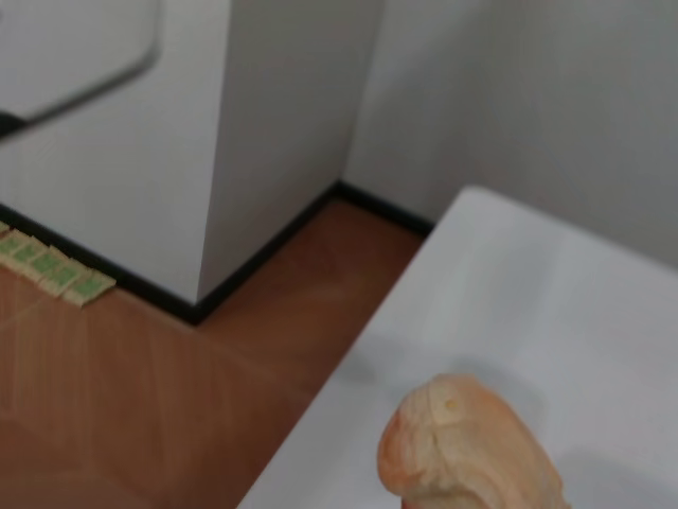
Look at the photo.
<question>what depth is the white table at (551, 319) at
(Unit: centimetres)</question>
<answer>56.8 centimetres, roughly.</answer>
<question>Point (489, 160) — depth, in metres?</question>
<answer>Roughly 1.515 metres from the viewpoint.</answer>
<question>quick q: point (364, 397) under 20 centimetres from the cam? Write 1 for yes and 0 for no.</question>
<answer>0</answer>
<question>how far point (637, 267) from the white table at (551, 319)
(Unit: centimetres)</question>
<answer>Around 16.0 centimetres.</answer>
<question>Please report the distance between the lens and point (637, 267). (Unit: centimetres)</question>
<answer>Maybe 66.6 centimetres.</answer>
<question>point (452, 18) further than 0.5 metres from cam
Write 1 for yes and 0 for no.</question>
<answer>1</answer>
